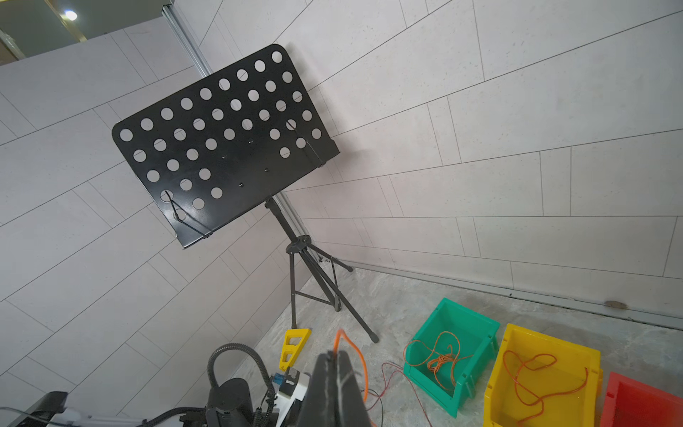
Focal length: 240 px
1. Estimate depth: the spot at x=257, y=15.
I'd estimate 55.5 cm.
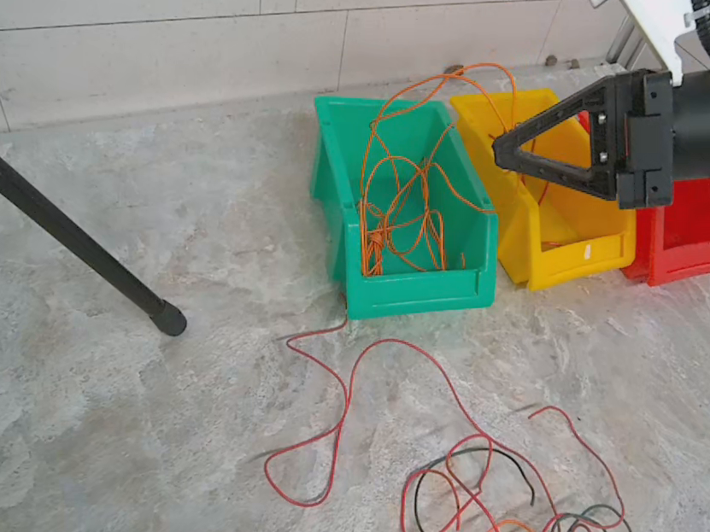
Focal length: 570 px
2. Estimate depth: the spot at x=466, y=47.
I'd estimate 70.9 cm.
